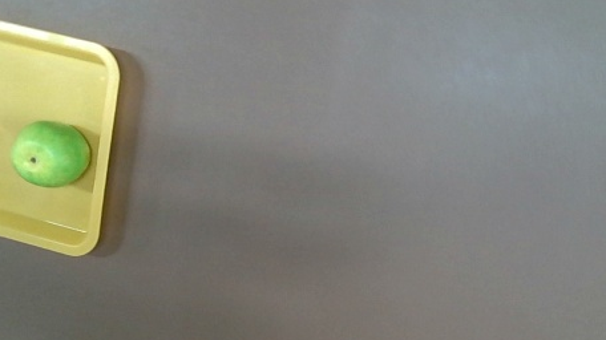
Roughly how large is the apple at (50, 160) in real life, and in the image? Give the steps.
True span ≈ 7.5 cm
Endpoints: (50, 121), (50, 186)
Span in the image = 186 − 121 = 65 px
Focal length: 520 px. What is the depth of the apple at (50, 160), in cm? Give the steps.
Distance from the camera = focal length × true span / span in the image = 520 × 7.5 / 65 = 60.0 cm
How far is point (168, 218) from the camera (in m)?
0.646
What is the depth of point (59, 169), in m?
0.583
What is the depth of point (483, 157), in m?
0.571
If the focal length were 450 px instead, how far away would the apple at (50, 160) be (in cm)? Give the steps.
Distance from the camera = focal length × true span / span in the image = 450 × 7.5 / 65 = 51.9 cm
